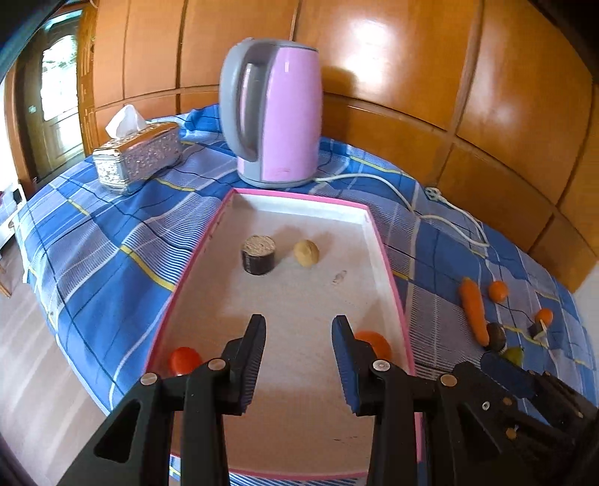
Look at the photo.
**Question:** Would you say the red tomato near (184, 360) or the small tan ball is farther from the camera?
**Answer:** The small tan ball, it's more distant.

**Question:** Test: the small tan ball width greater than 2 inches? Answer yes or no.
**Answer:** No.

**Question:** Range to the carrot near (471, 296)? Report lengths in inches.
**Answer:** Its depth is about 8.9 inches.

